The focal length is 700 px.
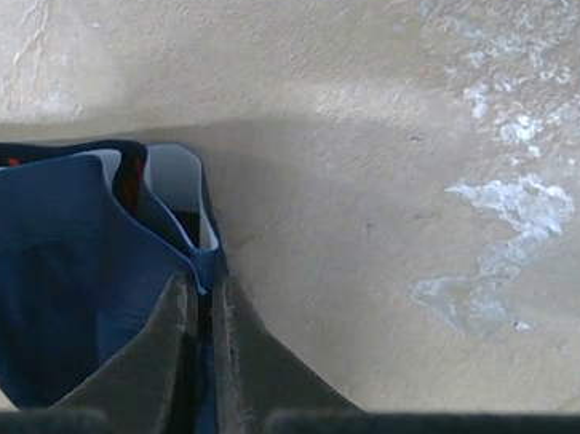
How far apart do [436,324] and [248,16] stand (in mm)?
114

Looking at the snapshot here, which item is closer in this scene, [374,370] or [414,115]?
[414,115]

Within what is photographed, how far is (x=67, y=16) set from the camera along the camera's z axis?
0.191 meters

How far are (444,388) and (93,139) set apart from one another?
5.63 inches

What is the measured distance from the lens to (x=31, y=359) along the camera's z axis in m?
0.221

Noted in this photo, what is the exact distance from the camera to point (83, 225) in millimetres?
193

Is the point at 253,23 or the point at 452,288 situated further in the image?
the point at 452,288

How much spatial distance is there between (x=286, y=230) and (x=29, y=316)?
8.6cm

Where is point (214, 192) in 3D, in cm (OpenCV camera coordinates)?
(-2.4, -0.8, 21.4)

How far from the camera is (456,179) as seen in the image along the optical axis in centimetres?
20.0

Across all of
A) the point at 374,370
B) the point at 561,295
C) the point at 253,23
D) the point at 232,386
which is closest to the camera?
the point at 232,386

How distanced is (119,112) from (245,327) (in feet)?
0.381

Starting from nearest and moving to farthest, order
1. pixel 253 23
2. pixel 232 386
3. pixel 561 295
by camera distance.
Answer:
pixel 232 386 → pixel 253 23 → pixel 561 295

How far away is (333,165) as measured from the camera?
8.01 inches

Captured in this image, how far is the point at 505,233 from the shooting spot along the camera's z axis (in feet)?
0.679

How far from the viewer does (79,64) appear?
198 millimetres

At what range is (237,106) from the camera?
198mm

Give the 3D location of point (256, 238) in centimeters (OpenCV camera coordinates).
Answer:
(-1.1, 0.7, 22.1)

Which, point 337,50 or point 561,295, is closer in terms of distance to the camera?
point 337,50

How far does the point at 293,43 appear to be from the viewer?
7.35 inches

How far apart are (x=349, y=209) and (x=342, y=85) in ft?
0.128

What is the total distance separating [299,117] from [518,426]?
6.54 inches

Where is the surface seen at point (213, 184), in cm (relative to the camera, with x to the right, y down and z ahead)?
(-2.4, -1.0, 21.3)
